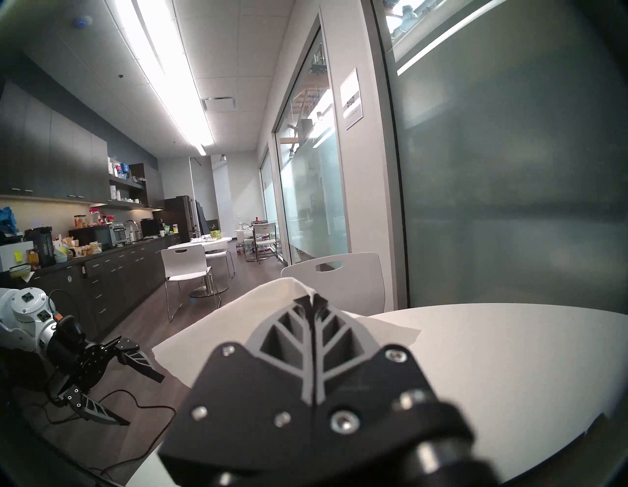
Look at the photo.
In this image, the depth of the point at <288, 321> is roughly 0.3 ft.
Out of the point at <397, 196> and the point at <211, 162>, the one further from the camera is the point at <211, 162>.
From where the picture was taken, the point at <264, 73> is about 10.7 ft away.
The photo places the point at <174, 30> at a depth of 6.5 ft.
